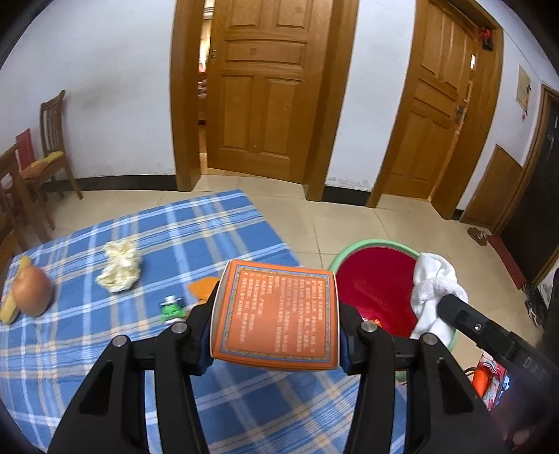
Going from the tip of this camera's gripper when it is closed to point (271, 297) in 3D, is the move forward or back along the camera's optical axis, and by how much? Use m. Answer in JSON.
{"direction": "back", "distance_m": 0.047}

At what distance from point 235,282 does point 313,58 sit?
1.428 m

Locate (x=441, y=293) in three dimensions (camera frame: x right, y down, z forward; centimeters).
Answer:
(11.9, 4.5, 11.7)

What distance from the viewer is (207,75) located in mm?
1161

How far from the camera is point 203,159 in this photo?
1634mm

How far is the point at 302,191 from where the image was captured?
1.526 m

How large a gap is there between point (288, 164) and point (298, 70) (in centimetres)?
68.3

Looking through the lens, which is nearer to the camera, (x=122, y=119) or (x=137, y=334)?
(x=137, y=334)

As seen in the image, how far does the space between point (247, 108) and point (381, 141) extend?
916 millimetres

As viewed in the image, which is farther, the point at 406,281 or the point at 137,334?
the point at 406,281

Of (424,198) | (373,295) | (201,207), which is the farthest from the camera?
(424,198)

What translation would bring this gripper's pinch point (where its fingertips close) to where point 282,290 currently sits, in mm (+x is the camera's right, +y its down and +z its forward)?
(2, -10, -43)

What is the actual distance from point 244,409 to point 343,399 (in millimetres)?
96

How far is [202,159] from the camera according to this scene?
162.9cm

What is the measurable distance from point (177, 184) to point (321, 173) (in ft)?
3.169

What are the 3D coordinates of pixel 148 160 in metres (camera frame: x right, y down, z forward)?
(-0.869, -0.477, 1.211)

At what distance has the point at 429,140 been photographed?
1.347 metres

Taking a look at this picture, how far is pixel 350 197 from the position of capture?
1.426m

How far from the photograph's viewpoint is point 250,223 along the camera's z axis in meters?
0.344

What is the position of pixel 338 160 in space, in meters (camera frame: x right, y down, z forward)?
(0.381, -0.440, 1.253)

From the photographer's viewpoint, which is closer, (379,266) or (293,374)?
(293,374)

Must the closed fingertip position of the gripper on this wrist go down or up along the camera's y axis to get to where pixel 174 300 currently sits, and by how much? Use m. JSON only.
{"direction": "down", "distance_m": 0.043}

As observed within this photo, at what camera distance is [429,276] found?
0.428 feet

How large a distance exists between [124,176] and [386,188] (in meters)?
2.096

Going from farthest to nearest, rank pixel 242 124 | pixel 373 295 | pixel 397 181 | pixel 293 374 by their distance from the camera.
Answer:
pixel 397 181
pixel 242 124
pixel 373 295
pixel 293 374

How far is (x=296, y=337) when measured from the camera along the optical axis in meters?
0.074

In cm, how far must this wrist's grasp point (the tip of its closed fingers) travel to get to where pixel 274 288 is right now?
4.5
